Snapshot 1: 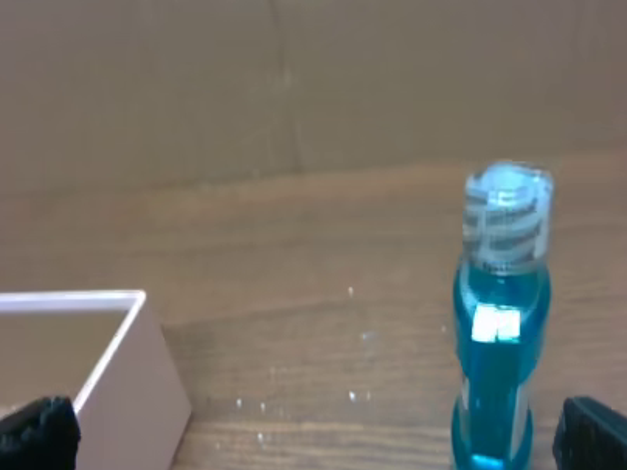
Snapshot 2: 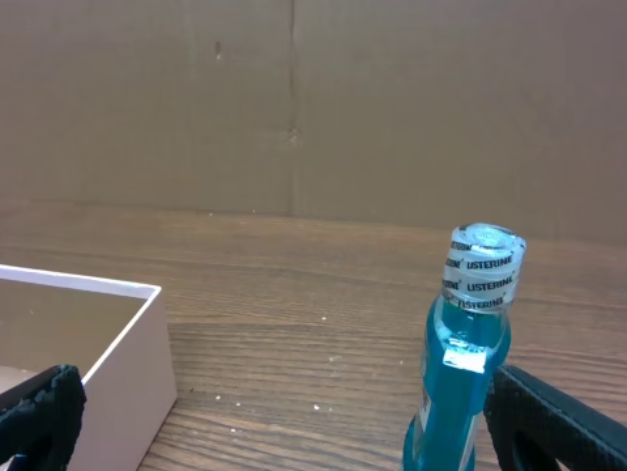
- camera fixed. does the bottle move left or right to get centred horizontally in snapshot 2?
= left
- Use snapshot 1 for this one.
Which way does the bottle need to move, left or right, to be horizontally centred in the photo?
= left
